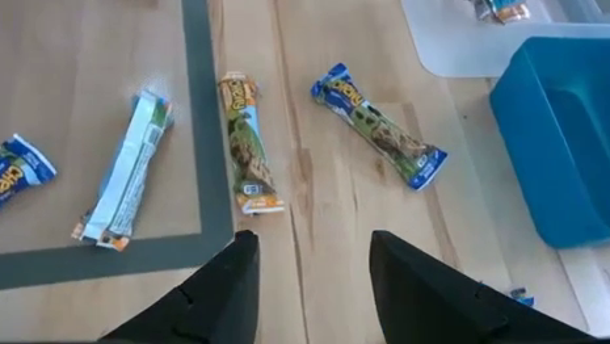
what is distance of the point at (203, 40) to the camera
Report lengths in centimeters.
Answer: 40.6 centimeters
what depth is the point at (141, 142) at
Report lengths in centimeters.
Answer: 32.1 centimeters
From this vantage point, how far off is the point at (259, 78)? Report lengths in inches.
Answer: 15.7 inches
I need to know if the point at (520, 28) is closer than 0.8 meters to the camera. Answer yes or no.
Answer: yes
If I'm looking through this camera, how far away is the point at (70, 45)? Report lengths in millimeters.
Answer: 375 millimeters
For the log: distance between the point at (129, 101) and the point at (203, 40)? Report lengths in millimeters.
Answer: 96 millimeters
